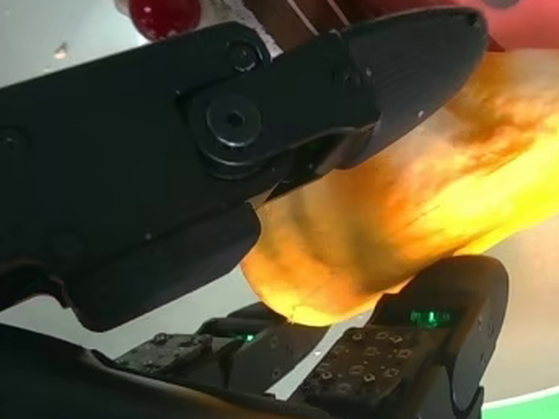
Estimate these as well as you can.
Question: What's the z-distance of the point at x=325, y=111 from the camera?
Answer: 3.4 inches.

Question: How far does the point at x=383, y=33 lie from the point of view of this shot?
Answer: 3.6 inches.

Question: 4 inches — is the point at x=528, y=313 closer than that to the camera?
Answer: No.

Question: What's the distance from my viewpoint to the point at x=455, y=222?
Answer: 4.7 inches.

Question: Tell me the distance from the camera to the point at x=294, y=250.
Answer: 5.1 inches.

